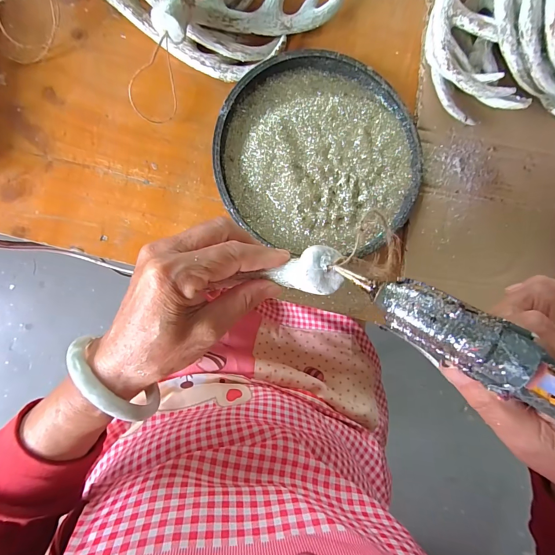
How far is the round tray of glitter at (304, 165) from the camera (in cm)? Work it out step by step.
Opposite edges: (212, 154), (422, 154)
True span ≈ 23.5 cm
Span in the image = 422 - 212 = 210 px
Focal length ≈ 310 px
Distance = focal length × true span / span in the image = 310 × 23.5 / 210 = 34.7 cm
